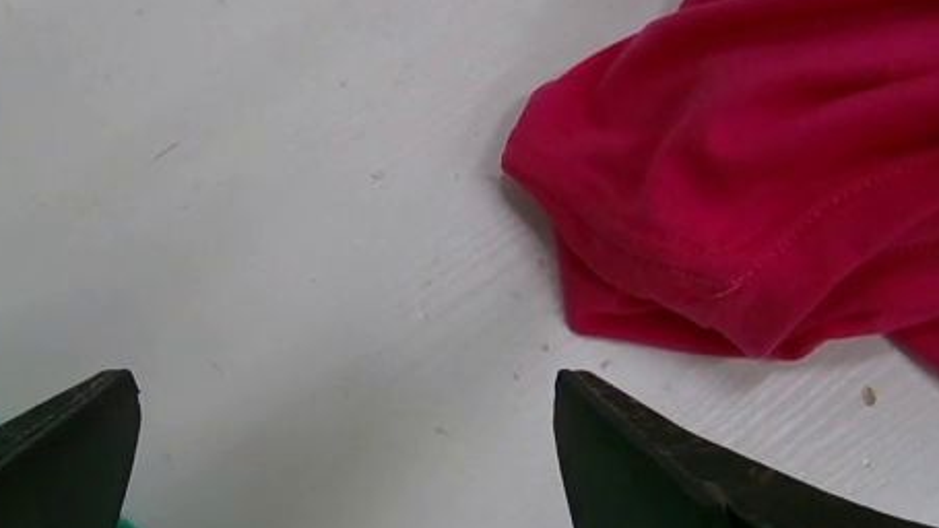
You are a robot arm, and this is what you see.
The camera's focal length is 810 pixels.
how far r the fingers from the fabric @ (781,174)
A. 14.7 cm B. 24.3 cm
A

